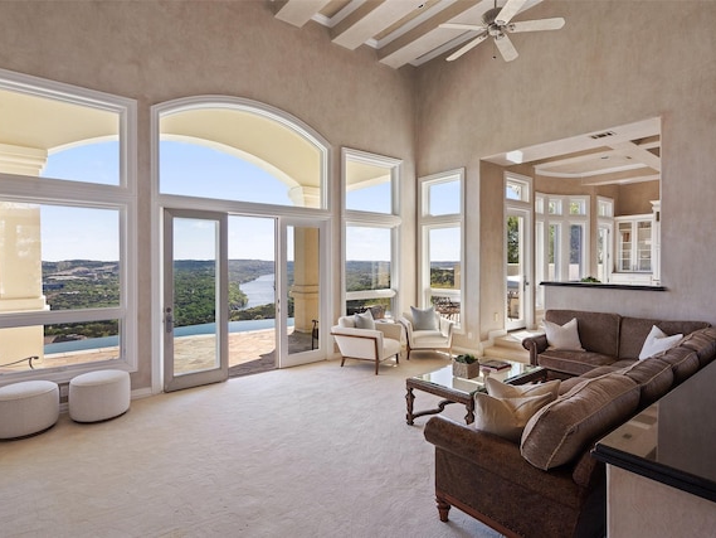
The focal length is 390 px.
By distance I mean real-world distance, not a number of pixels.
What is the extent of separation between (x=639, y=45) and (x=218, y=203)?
17.6 feet

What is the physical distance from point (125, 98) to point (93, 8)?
90 centimetres

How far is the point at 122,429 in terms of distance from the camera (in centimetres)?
352

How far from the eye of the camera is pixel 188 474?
9.07ft

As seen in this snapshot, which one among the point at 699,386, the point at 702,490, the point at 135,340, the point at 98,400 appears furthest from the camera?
the point at 135,340

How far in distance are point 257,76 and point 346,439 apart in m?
4.64

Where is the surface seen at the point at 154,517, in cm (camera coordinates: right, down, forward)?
(-121, 147, 230)

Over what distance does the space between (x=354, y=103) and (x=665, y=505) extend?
618 cm

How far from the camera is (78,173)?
403 centimetres

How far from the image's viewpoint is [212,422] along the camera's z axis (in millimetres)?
3662

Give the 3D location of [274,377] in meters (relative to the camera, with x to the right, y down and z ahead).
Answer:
(-1.09, 1.41, 5.09)

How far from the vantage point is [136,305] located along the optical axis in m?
4.34

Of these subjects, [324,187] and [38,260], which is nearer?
[38,260]

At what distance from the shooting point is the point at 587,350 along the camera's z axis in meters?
4.77

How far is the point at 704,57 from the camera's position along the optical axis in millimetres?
4211

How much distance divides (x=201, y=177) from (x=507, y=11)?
379 centimetres

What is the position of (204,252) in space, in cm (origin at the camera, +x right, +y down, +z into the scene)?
(-193, -21, 486)

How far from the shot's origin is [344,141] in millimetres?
6188

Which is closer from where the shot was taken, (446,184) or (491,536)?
(491,536)

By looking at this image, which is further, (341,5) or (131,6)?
(341,5)

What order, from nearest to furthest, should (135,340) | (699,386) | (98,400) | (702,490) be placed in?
(702,490) → (699,386) → (98,400) → (135,340)

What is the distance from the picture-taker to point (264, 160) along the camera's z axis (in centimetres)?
561

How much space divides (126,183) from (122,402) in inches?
91.1
